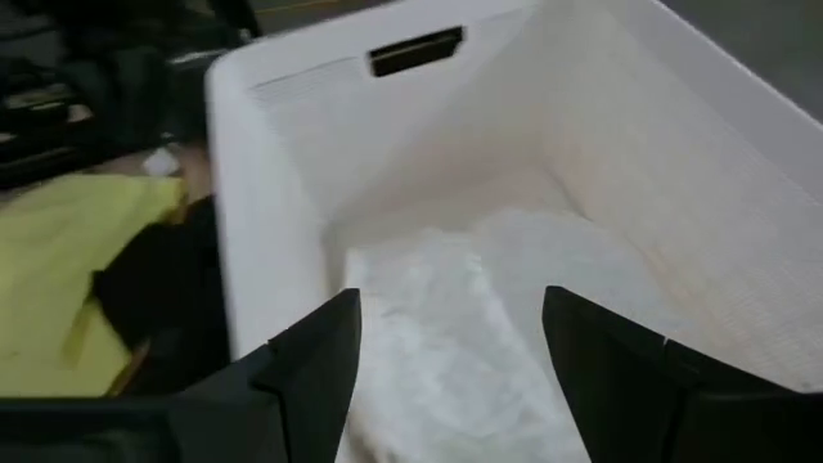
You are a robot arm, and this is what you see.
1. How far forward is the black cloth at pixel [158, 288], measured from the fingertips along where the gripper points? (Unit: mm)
245 millimeters.
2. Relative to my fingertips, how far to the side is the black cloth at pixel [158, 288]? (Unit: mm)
255 millimeters left.
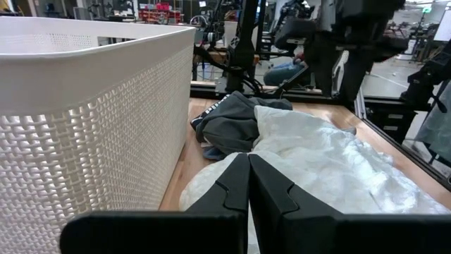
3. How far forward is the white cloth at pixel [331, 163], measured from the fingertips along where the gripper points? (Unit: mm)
160 millimeters.
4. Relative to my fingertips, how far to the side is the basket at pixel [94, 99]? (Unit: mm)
83 millimeters left.
